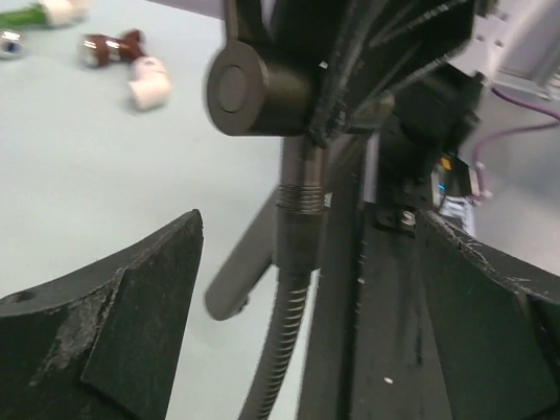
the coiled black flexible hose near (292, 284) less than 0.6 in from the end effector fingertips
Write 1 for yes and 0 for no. 0
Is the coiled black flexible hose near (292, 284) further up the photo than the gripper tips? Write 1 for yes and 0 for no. 0
